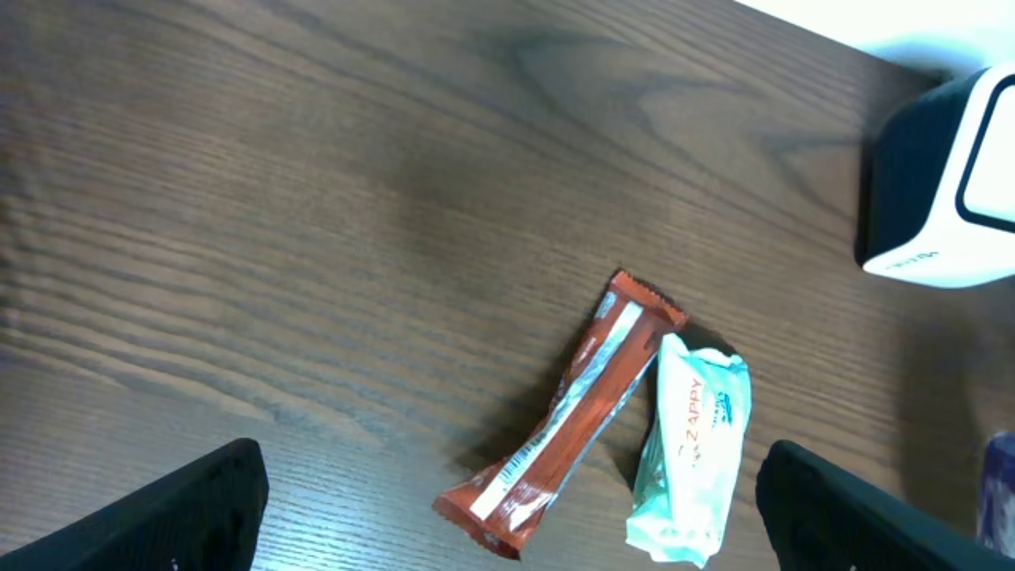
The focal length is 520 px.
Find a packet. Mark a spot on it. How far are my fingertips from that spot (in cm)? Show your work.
Where the fingertips would meet: pixel (505, 468), depth ≈ 9.5 cm
Packet: pixel (689, 467), depth ≈ 26.5 cm
Ahead = object depth − fingertip depth = 26.5 − 9.5 = 17.0 cm
Right of the fingertips ≈ 9.3 cm
Down from the fingertips ≈ 6.0 cm
Distance = √(ahead² + right² + down²) = √(17.0² + 9.3² + 6.0²) = 20.3 cm
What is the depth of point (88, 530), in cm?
6.1
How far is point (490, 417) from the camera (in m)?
0.296
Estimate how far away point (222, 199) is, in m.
0.285
